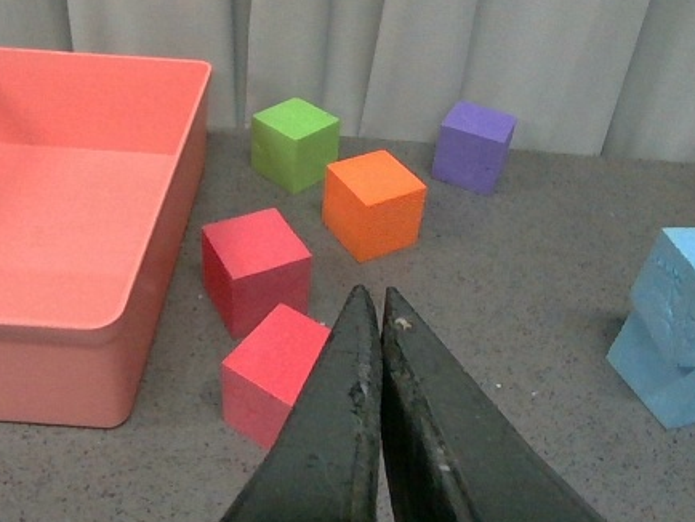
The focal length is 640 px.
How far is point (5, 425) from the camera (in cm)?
38.3
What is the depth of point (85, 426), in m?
0.381
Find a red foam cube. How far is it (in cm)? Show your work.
Location: (266, 369)
Opposite edges: (235, 428), (295, 311)
Size in the image = √((295 - 235)² + (428 - 311)²) = 131 px
Real size ≈ 7.8 cm
Depth = focal length × real size / size in the image = 640 × 7.8 / 131 = 38.1 cm
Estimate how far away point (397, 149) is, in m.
0.684
